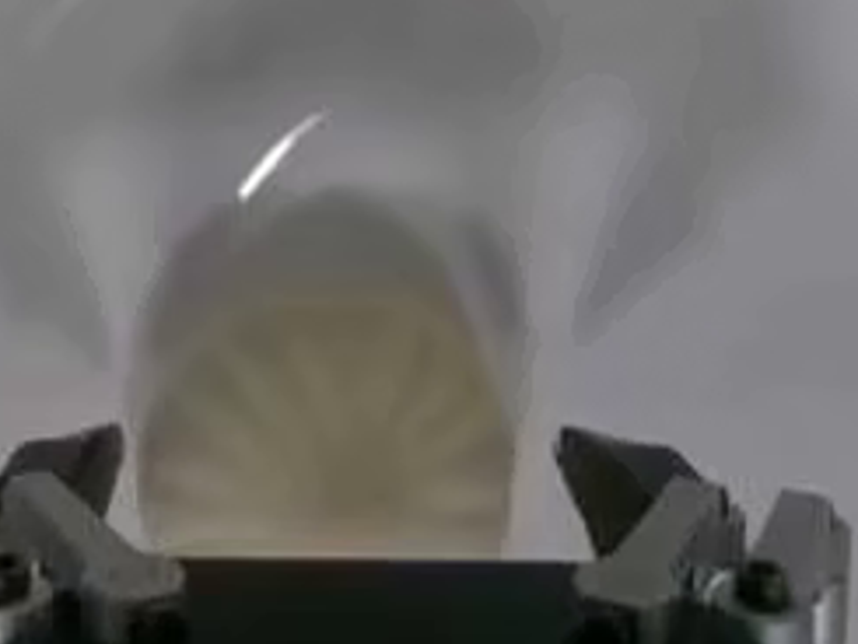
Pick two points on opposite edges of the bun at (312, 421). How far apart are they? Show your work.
Physical span ≈ 7.8 cm
Endpoints: (145, 421), (506, 421)
Span in pixels = 506 - 145 = 361 px
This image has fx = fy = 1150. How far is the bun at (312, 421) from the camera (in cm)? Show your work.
Depth = focal length · physical span / span in pixels = 1150 · 7.8 / 361 = 24.8 cm
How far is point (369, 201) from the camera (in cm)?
23.8
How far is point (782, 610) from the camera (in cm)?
14.6
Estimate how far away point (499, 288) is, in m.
0.24
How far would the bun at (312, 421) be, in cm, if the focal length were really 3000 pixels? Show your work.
Depth = focal length · physical span / span in pixels = 3000 · 7.8 / 361 = 64.8 cm
